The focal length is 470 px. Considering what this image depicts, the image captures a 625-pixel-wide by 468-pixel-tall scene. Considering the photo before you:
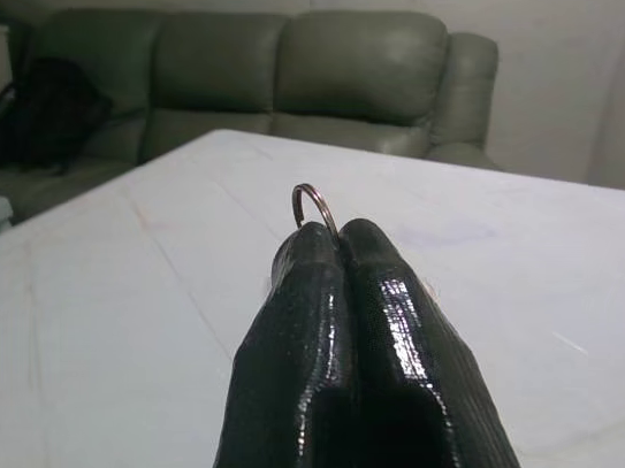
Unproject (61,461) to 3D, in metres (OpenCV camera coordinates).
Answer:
(-0.126, 0.114, 0.234)

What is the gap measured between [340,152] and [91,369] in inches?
24.66

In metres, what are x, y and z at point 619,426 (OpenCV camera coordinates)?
(0.175, 0.110, 0.280)

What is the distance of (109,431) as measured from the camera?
252 mm

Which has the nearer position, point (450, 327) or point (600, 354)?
point (450, 327)

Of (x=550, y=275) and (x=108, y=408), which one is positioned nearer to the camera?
(x=108, y=408)

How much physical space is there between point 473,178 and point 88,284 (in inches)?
23.72

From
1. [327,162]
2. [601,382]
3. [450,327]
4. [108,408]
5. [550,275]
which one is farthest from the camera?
[327,162]

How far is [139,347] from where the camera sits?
0.313 m

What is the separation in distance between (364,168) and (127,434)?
23.76 inches

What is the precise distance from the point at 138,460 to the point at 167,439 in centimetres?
1.7

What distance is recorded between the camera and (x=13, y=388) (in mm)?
275

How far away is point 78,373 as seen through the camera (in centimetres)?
28.9

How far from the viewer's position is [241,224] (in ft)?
1.613

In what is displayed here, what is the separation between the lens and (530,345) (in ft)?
1.119

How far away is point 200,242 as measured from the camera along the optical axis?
0.453 meters

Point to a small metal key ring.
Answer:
(317,200)

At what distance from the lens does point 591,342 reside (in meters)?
0.348
